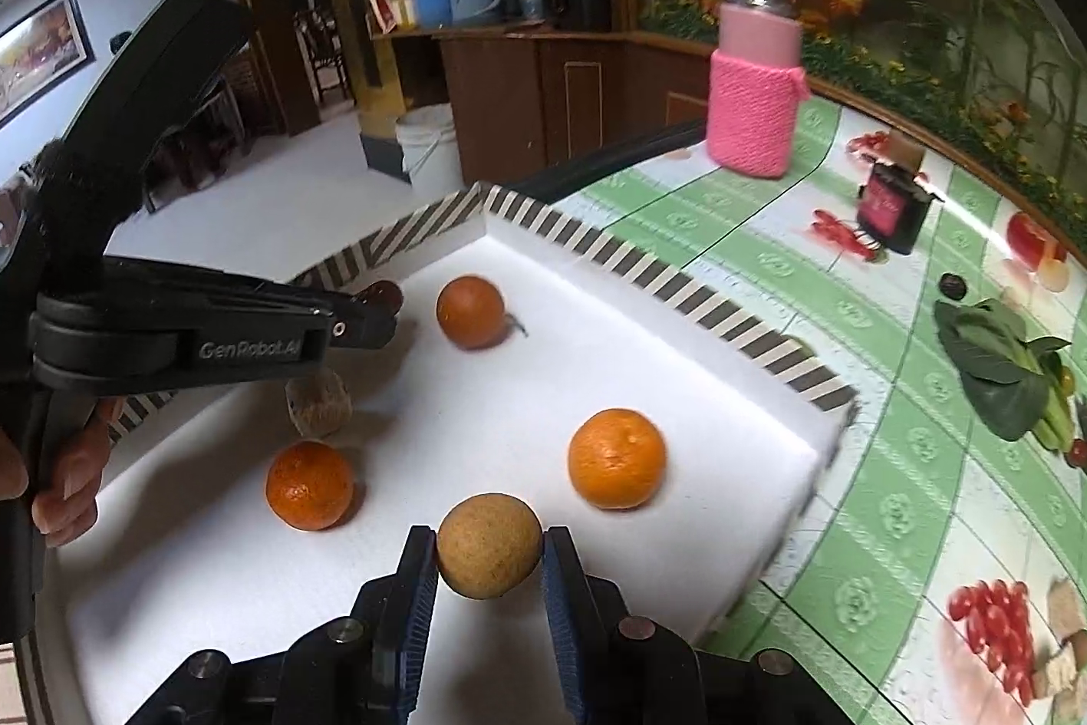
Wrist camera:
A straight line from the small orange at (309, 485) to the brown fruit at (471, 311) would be 9.8cm long.
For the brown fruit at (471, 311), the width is 3.0cm.
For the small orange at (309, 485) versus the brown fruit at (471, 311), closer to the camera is the small orange.
